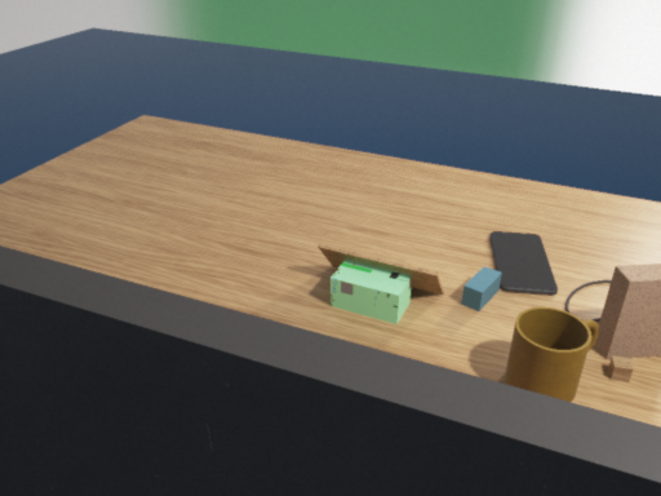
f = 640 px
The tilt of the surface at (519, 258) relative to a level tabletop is 0°.
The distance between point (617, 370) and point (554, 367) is 10.8 centimeters.
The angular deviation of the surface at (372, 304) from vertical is 0°.
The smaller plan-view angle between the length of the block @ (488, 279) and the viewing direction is 37°.
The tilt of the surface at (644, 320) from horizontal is 90°.
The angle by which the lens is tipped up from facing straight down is 59°.
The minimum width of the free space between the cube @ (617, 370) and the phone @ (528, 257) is 14.3 centimeters.
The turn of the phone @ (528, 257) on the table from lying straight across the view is 83°.
